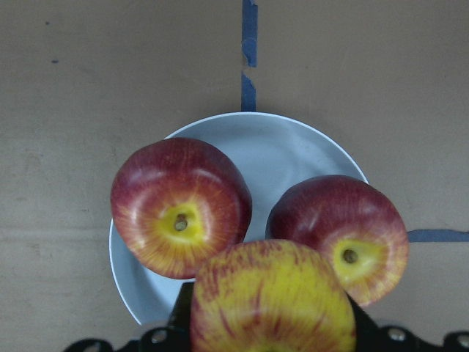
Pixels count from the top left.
Input: How should the jaws travel relative to themselves to get to the plate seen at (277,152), in centimetres? Positive means right and up and forward.
Output: (1.5, 6.7, 7.6)
Input: How should the jaws travel relative to themselves to get to the apple seen at (181,202), in centimetres? Positive means right and up and forward.
Output: (-3.9, 4.4, 1.3)
